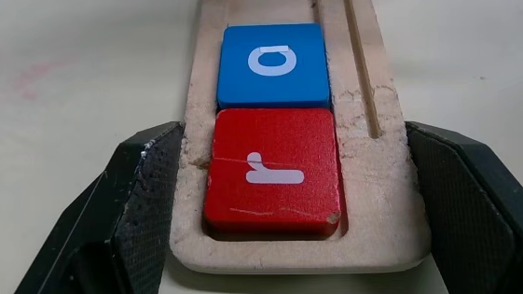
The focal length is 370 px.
To pick up the red block, how wide is it across? Report lengths in centimeters. Format: JSON
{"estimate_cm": 3.1}
